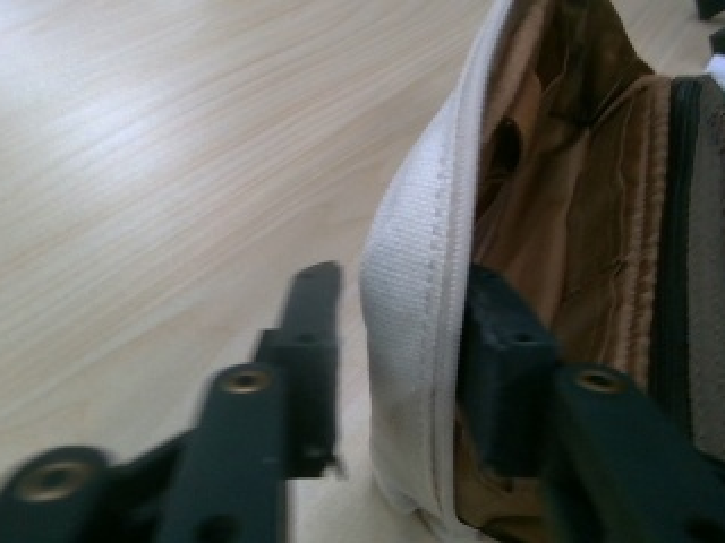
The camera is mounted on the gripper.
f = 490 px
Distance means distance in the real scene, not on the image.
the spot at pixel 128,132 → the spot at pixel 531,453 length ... 0.248 metres
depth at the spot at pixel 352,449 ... 0.163 metres
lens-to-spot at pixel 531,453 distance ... 0.075 metres
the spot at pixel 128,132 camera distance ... 0.249 metres
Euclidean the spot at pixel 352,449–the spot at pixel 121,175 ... 0.167 metres
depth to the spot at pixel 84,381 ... 0.169 metres
